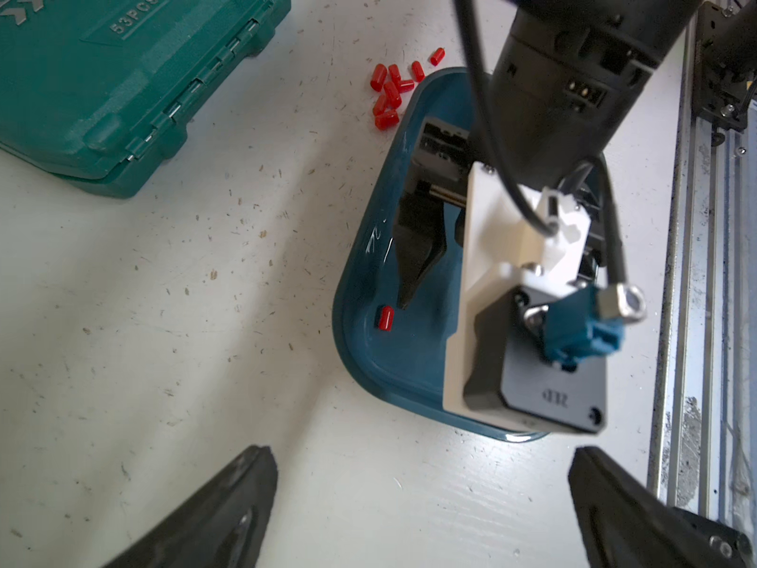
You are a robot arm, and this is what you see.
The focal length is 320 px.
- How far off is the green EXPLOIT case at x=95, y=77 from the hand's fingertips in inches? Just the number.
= 11.3
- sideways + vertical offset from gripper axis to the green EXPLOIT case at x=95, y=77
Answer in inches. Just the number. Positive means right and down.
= [-8.1, -4.2]
